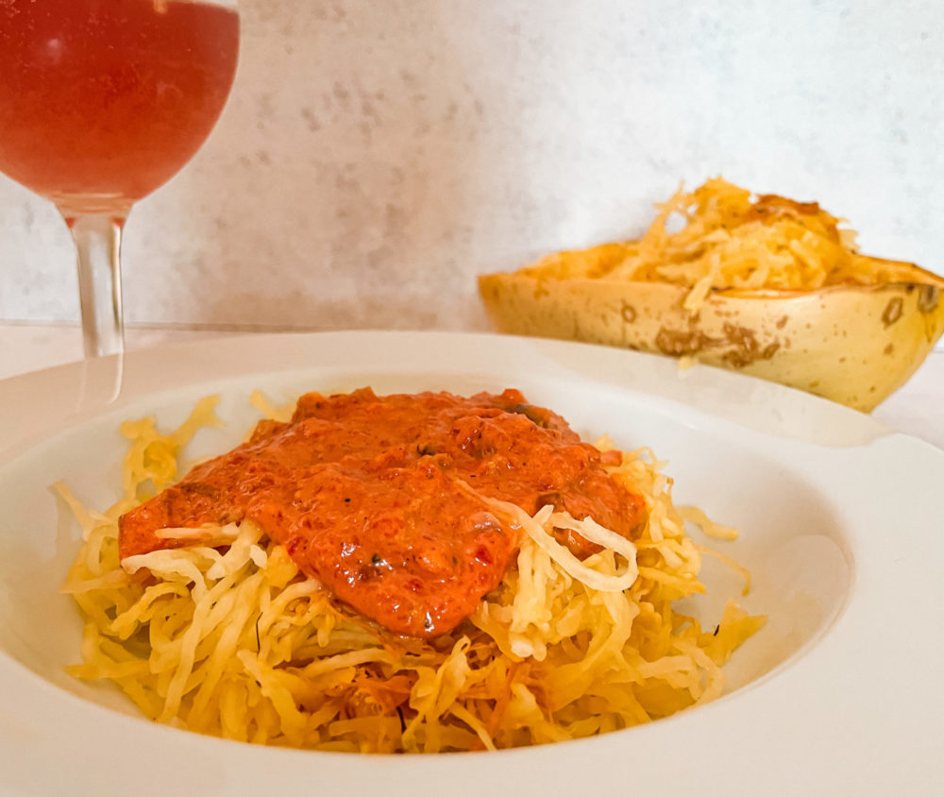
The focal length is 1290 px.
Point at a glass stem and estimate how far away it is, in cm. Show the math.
Position in the image: (99, 279)
Endpoints: (95, 213), (105, 355)
Apparent span = √((105 - 95)² + (355 - 213)²) = 142 px
True span ≈ 4.2 cm
Depth = focal length × true span / apparent span = 1290 × 4.2 / 142 = 38.2 cm
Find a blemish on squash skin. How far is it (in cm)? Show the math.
Position in the image: (746, 347)
Endpoints: (726, 341), (775, 353)
Apparent span = √((775 - 726)² + (353 - 341)²) = 50 px
True span ≈ 1.6 cm
Depth = focal length × true span / apparent span = 1290 × 1.6 / 50 = 41.3 cm
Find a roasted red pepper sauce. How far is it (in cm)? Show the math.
Position in the image: (395, 498)
Endpoints: (123, 517), (636, 494)
Apparent span = √((636 - 123)² + (517 - 494)²) = 514 px
True span ≈ 12.4 cm
Depth = focal length × true span / apparent span = 1290 × 12.4 / 514 = 31.1 cm
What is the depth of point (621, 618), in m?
0.30
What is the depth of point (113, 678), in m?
0.29
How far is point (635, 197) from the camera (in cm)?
54.1
